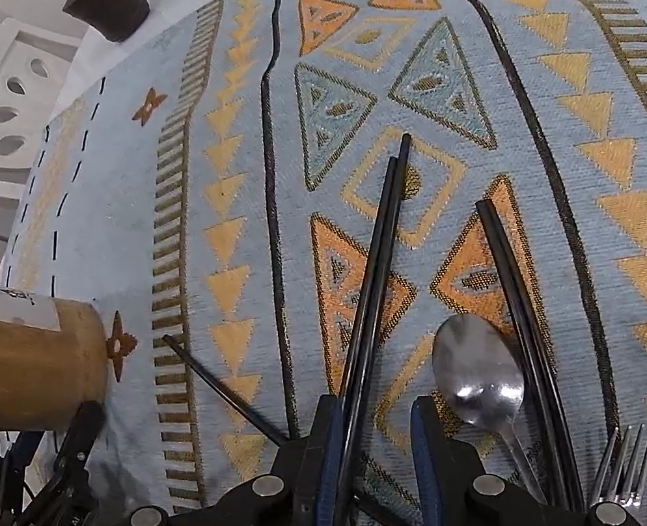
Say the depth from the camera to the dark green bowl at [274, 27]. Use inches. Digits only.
Can't see any dark green bowl.
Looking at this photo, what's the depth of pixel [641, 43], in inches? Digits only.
5.3
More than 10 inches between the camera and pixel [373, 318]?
No.
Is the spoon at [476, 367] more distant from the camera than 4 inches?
Yes.
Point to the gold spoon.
Not in the image.
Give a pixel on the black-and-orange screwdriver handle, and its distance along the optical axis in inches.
Can't see any black-and-orange screwdriver handle.
